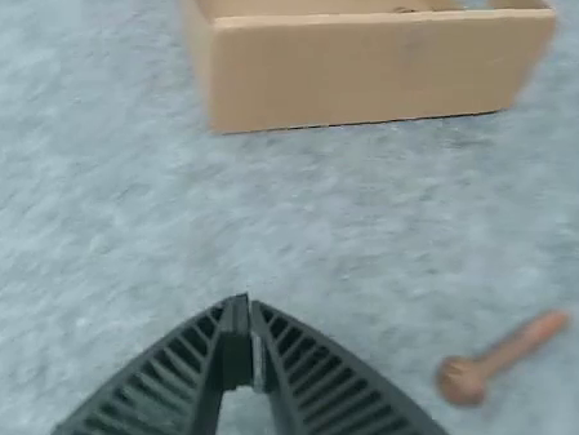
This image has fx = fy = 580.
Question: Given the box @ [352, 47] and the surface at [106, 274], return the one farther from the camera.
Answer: box @ [352, 47]

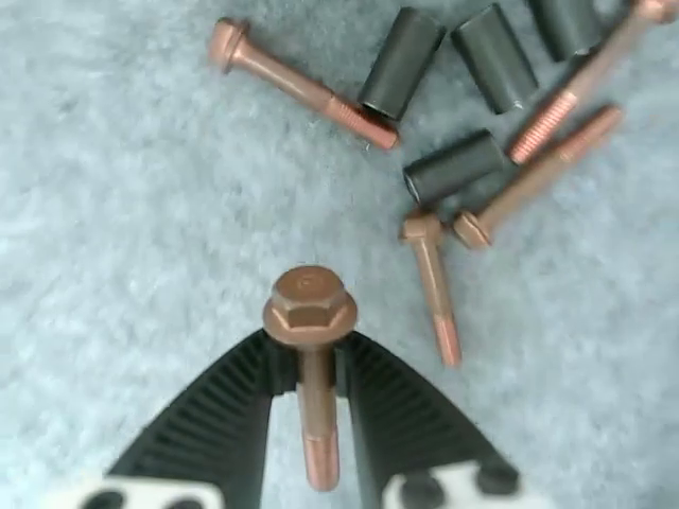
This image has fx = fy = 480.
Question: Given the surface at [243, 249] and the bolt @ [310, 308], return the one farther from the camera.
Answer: surface at [243, 249]

